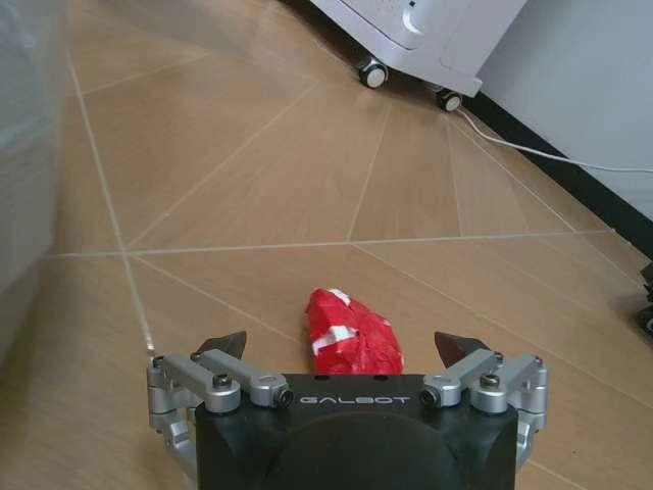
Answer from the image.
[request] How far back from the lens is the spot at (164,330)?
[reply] 24.0 cm
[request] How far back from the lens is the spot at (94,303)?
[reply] 23.3 cm
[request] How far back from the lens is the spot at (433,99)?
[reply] 105.8 cm
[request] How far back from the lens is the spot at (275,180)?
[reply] 42.1 cm
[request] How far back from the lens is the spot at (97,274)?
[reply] 24.9 cm
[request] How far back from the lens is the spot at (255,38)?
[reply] 75.2 cm
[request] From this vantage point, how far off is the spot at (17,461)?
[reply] 16.8 cm
